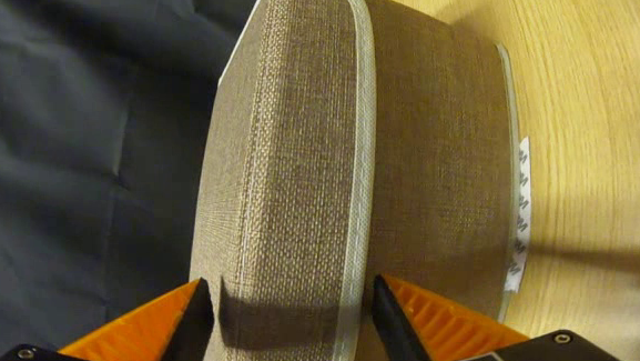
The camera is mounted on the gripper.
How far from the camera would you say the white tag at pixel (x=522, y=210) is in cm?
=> 21.1 cm
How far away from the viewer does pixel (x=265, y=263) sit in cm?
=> 13.4 cm
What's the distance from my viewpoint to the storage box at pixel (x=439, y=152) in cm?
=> 18.4 cm
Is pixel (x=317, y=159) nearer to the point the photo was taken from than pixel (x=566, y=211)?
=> yes
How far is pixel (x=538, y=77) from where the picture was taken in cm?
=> 20.5 cm
